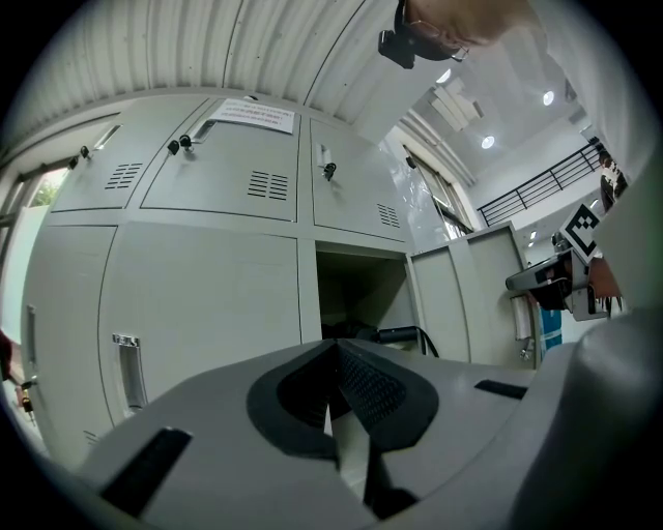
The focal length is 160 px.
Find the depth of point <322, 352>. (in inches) It's 3.5 in away.
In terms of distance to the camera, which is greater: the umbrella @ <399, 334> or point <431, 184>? point <431, 184>
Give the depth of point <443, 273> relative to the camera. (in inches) Around 12.2 in.
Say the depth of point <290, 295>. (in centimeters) About 20.8 cm from the camera.
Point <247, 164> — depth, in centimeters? It's 23.7 cm away.
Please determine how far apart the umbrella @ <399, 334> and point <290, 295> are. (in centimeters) Best guess: 26.7 cm.
